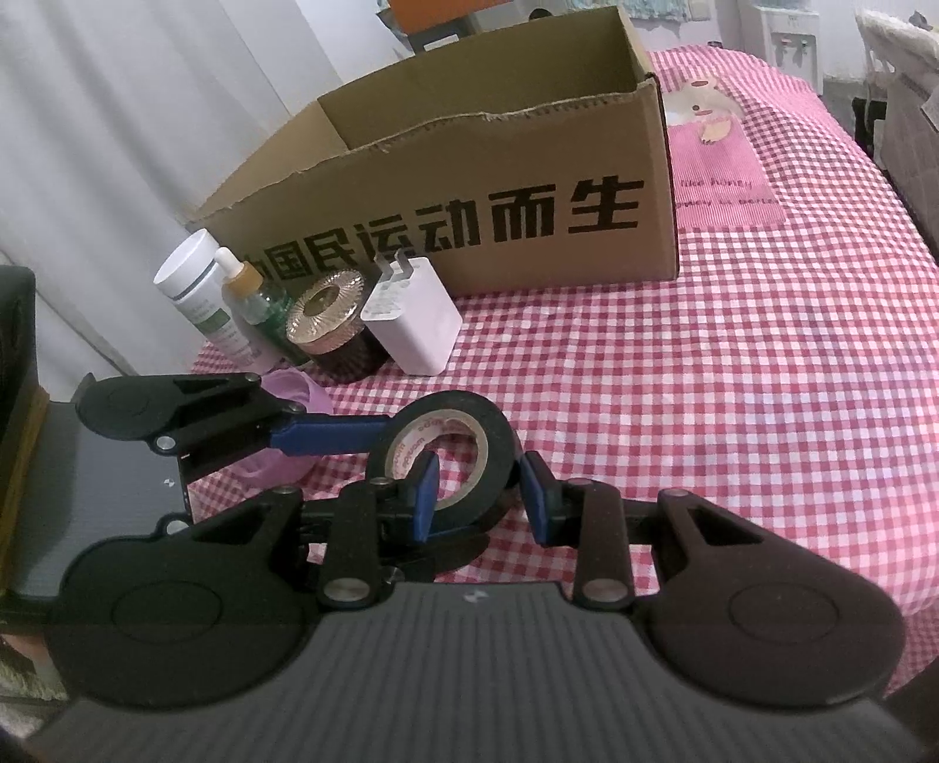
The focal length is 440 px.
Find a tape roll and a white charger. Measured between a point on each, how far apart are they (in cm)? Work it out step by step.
Tape roll: at (487, 493), depth ≈ 13.8 cm
White charger: at (409, 311), depth ≈ 20.6 cm
Offset across the image ≈ 7.5 cm
Depth offset = 20.6 - 13.8 = 6.8 cm
Total distance = √(offset across the image² + depth offset²) = √(7.5² + 6.8²) = 10.1 cm
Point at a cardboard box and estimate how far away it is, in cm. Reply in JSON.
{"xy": [510, 155], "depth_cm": 17.2}
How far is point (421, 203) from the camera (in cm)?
20.5
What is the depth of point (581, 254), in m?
0.213
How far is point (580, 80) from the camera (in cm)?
30.7
